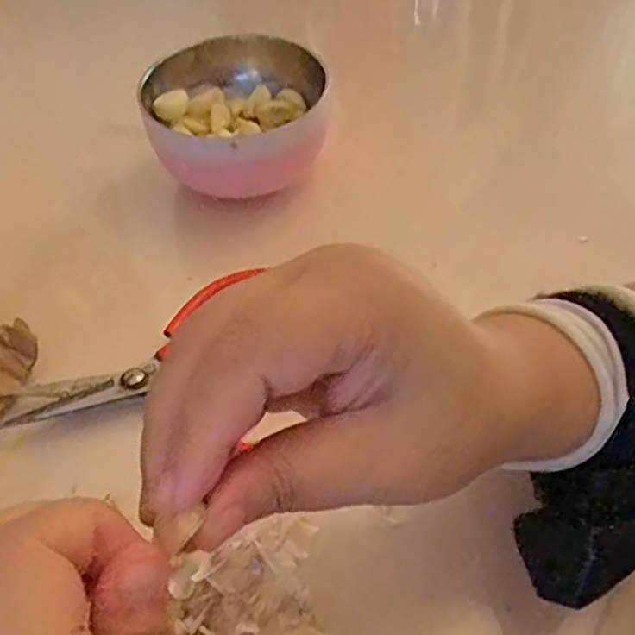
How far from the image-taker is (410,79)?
4.305ft

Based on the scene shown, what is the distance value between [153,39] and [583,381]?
1.15m

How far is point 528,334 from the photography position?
0.23 m

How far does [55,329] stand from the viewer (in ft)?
4.62

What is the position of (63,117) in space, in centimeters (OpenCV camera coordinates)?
(-47.5, -37.4, 125.3)

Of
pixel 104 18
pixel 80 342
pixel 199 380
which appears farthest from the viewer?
pixel 80 342

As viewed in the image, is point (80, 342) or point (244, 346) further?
point (80, 342)

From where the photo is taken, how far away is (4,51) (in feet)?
3.94

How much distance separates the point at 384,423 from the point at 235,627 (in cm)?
13.9

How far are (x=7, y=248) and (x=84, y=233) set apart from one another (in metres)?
0.15

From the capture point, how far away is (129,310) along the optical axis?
1388mm

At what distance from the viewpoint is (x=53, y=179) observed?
51.73 inches

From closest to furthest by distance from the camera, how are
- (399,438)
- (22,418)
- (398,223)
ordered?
(399,438) < (22,418) < (398,223)

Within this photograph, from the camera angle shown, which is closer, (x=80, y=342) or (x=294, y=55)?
(x=294, y=55)

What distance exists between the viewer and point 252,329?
0.555ft

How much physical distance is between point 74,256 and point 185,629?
1.21 m

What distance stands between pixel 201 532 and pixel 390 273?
0.278 ft

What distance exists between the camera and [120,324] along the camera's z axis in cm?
140.3

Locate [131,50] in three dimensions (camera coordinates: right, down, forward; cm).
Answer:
(-33.3, -47.9, 120.0)

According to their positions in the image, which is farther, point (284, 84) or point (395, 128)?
point (395, 128)

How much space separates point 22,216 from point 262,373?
1299 mm

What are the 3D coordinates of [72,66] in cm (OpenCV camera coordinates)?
(-44.6, -45.6, 121.8)

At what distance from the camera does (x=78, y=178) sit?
1.32 meters
